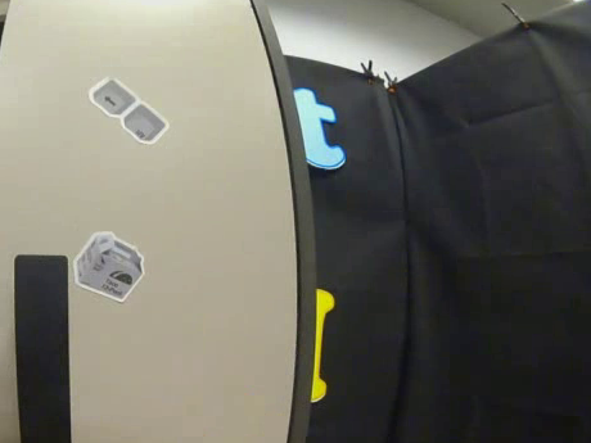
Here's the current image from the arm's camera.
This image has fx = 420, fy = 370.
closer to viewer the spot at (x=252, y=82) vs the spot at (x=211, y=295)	spot at (x=211, y=295)
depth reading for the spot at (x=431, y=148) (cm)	131.5
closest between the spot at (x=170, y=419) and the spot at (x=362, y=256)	spot at (x=170, y=419)
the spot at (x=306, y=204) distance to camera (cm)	34.9
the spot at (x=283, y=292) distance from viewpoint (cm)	31.7
